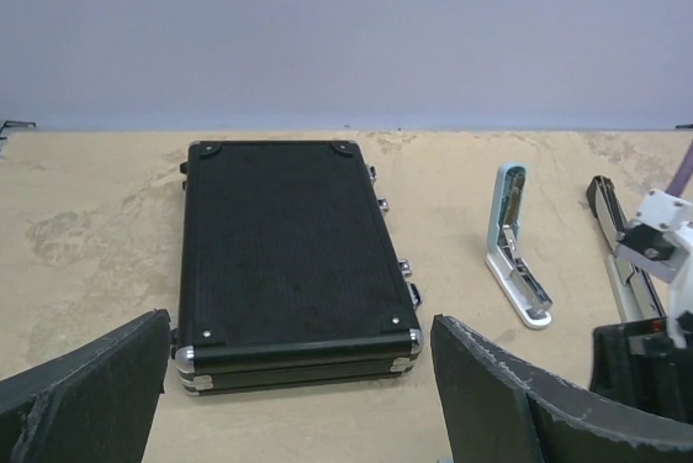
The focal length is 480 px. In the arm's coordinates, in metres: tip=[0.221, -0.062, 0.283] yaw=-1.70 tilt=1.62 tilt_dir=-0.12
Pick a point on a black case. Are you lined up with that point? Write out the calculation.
Black case: pixel (289, 253)
Where the gripper would land, going straight down: below the picture
Offset right in the picture ≈ -0.008 m
Offset up in the picture ≈ 0.227 m
Picture right, in the arm's axes = (cos(yaw), sin(yaw)) = (cos(-1.70), sin(-1.70)) = (-0.129, -0.992)
Picture up, in the arm's axes = (-sin(yaw), cos(yaw)) = (0.992, -0.129)
Move = offset right × picture right + offset up × picture up = -0.008 × (-0.129, -0.992) + 0.227 × (0.992, -0.129) = (0.226, -0.021) m
Goal = tip + move = (0.221, -0.062) + (0.226, -0.021) = (0.447, -0.083) m
Distance to move = √(0.226² + (-0.021)²) = 0.227 m
Lined up (within 0.02 m)? 0.227 ≥ 0.02, so no
